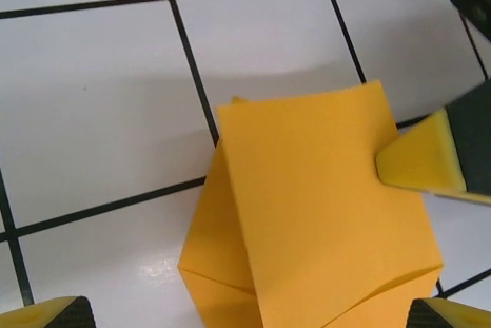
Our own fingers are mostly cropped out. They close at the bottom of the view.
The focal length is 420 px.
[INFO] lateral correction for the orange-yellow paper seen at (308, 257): right
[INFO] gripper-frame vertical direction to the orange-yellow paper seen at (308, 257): down
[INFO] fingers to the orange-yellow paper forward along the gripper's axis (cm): 6.6
